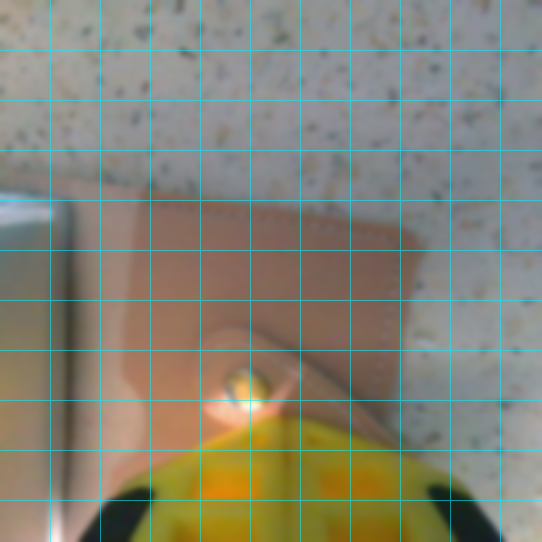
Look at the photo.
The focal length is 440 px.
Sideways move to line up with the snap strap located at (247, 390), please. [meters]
0.009 m to the left
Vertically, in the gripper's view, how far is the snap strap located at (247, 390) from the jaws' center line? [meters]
0.007 m up
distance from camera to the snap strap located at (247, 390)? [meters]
0.096 m
